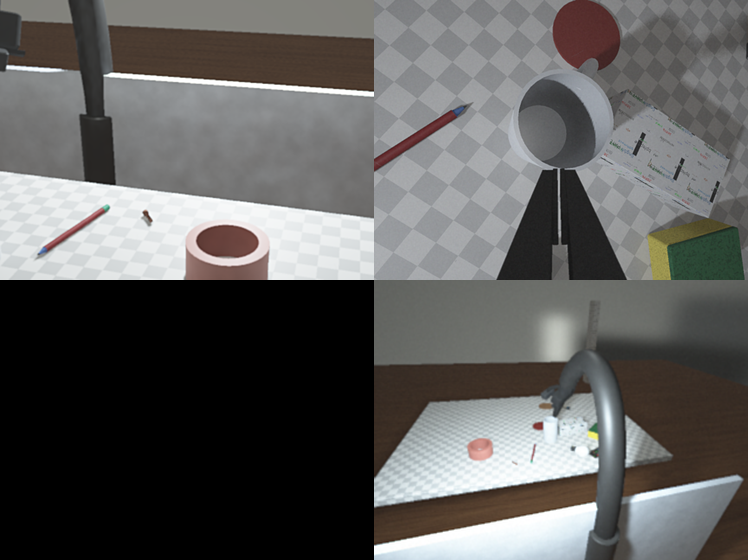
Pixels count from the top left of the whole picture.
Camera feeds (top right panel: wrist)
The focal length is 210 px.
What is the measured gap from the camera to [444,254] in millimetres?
215

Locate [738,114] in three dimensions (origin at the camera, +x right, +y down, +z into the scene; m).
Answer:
(0.273, -0.040, 0.331)

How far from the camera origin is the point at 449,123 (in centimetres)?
22.2

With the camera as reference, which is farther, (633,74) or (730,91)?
(730,91)

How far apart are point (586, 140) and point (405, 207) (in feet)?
0.611

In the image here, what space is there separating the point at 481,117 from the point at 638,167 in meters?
0.174

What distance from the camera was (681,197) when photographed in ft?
0.761

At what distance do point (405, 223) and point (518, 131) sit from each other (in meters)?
0.168

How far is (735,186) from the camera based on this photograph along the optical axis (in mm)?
322

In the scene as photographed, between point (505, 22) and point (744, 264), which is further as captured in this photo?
point (744, 264)

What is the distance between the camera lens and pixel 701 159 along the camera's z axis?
0.242m

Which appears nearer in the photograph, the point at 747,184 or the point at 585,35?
the point at 585,35

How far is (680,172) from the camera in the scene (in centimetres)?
23.3

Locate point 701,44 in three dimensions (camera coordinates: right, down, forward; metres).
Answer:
(0.210, -0.142, 0.318)

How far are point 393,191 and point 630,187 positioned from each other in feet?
0.851

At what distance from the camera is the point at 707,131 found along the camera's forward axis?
0.313 metres

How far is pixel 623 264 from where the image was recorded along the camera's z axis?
10.51 inches

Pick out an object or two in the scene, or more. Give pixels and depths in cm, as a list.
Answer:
- pen (416,138): 20.5 cm
- box (662,156): 22.8 cm
- sponge (697,252): 24.8 cm
- coaster (585,34): 26.4 cm
- mug (562,120): 25.1 cm
